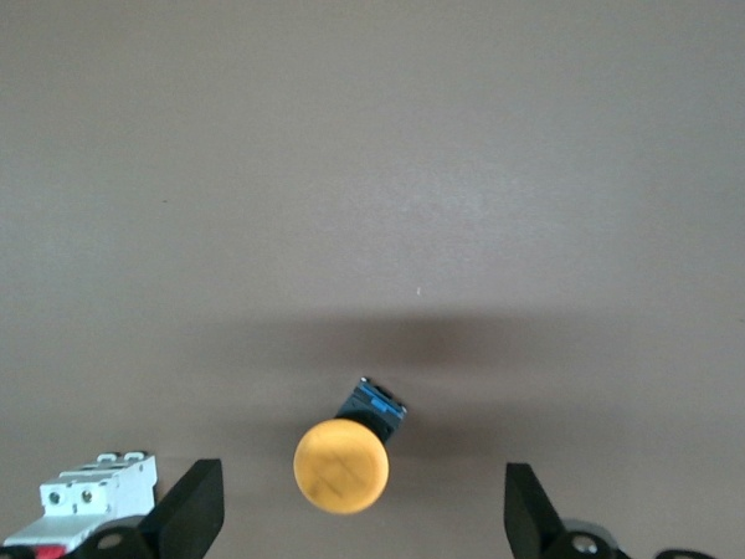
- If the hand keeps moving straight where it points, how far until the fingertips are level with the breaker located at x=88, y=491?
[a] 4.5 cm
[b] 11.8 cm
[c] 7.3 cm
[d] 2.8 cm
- [c]
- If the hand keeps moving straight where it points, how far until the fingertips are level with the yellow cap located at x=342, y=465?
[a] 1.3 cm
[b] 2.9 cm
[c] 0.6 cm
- [b]
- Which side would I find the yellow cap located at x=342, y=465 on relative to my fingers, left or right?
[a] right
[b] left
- [b]
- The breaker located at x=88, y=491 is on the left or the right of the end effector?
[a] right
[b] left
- [b]
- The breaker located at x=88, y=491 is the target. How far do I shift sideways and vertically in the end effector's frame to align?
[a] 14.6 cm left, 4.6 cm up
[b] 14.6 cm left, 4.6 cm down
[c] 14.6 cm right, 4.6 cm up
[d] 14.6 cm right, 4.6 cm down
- [b]
